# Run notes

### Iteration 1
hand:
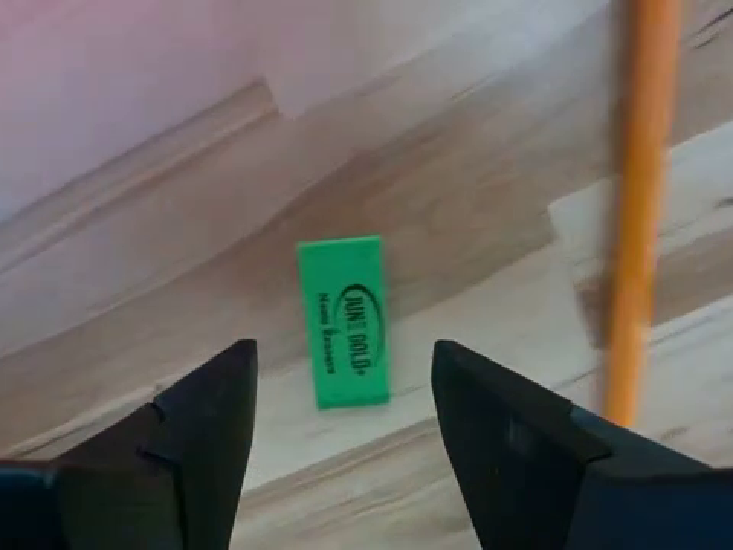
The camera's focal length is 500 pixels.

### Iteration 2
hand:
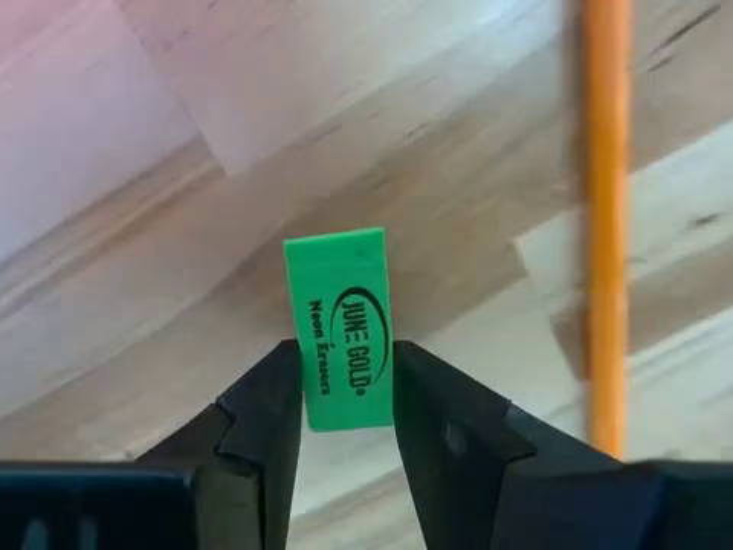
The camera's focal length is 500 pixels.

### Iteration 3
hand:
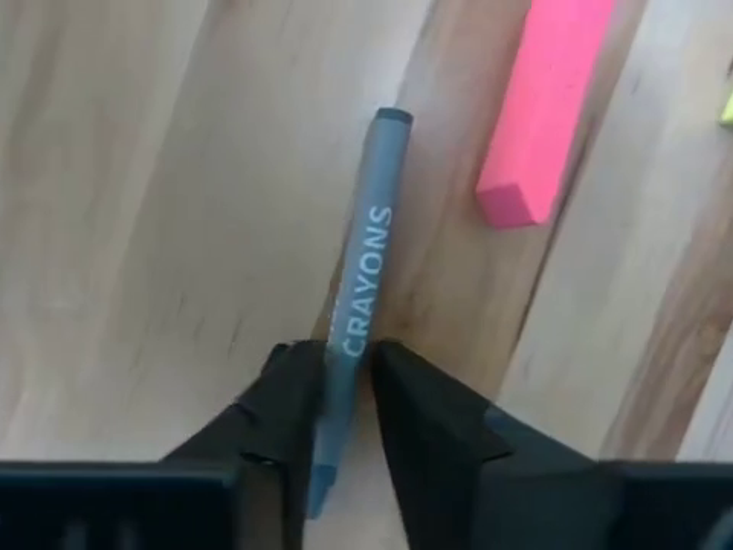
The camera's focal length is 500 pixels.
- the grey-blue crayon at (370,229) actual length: 3.1 inches
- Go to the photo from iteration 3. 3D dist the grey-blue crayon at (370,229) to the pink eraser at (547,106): 1.5 inches
